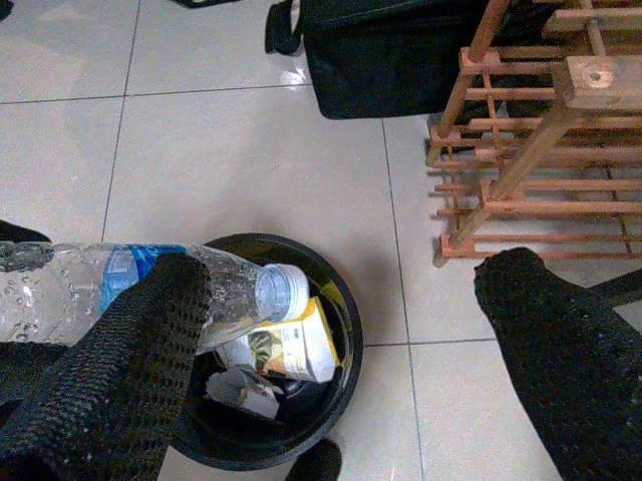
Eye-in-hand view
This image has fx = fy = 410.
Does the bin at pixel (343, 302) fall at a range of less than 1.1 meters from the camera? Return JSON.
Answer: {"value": true}
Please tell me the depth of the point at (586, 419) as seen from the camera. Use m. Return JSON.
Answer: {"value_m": 0.064}
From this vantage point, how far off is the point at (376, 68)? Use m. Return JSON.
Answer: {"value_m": 0.694}
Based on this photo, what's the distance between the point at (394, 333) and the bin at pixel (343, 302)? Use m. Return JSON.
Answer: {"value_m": 0.193}
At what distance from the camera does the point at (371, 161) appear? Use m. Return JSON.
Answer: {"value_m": 0.696}
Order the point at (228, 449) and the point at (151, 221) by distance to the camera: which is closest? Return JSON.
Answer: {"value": "point at (228, 449)"}
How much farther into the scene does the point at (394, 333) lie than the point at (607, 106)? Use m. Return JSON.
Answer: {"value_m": 0.348}
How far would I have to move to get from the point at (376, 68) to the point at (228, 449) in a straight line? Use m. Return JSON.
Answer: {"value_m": 0.607}
